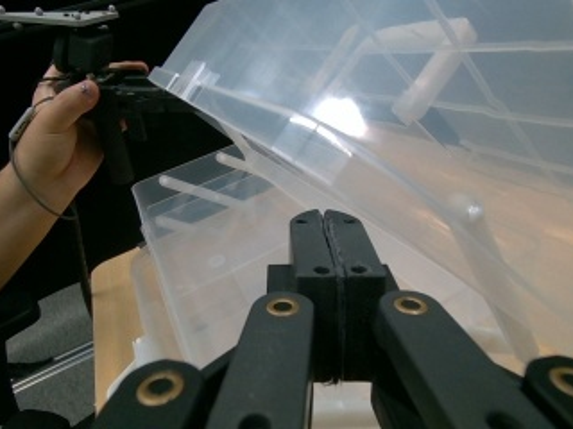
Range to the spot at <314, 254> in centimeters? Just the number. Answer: 8.6
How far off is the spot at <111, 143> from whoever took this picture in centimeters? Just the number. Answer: 38.6
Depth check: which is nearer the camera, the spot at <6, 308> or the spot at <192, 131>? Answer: spot at <6, 308>
